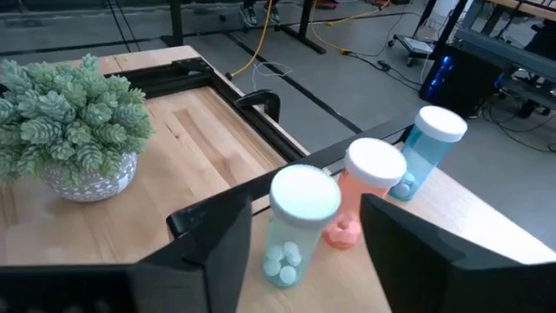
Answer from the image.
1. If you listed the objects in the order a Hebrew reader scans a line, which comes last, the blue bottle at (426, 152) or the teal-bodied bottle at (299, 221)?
the teal-bodied bottle
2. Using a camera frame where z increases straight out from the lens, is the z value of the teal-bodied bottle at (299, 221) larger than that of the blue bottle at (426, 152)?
no
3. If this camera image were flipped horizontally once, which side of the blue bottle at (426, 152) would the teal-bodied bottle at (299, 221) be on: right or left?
right
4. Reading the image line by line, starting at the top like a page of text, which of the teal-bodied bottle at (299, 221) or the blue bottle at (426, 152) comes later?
the teal-bodied bottle
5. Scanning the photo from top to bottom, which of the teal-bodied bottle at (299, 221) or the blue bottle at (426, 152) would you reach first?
the blue bottle
